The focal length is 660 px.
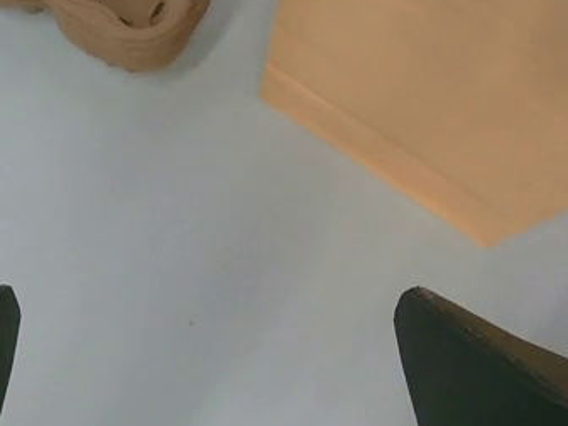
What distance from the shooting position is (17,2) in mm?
475

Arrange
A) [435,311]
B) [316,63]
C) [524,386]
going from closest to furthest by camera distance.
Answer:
[524,386], [435,311], [316,63]

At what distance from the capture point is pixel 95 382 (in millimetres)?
451

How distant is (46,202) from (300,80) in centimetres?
20.7

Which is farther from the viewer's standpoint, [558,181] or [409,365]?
[558,181]

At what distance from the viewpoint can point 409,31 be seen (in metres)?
0.345

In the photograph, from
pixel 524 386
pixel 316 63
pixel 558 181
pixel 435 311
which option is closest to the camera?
pixel 524 386

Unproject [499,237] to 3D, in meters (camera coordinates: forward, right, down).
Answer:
(0.480, 0.149, 0.017)

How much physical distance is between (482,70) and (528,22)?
47 millimetres

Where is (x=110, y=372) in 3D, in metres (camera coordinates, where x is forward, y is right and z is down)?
(0.454, -0.122, 0.113)

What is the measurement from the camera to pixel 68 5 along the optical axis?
1.409 feet

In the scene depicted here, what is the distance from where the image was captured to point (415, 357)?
14.2 centimetres

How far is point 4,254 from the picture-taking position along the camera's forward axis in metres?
0.467

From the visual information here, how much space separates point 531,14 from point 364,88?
144mm

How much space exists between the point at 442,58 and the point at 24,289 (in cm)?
32.1

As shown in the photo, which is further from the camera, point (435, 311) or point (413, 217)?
point (413, 217)

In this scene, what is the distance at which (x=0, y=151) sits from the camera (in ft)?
1.601

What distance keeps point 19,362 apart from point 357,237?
26.2 centimetres

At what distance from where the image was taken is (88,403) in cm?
44.7

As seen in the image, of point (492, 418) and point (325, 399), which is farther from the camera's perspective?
point (325, 399)

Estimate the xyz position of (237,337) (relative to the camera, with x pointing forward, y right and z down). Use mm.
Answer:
(472, -34, 89)

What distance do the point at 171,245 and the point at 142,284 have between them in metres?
0.036

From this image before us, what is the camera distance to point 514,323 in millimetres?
501
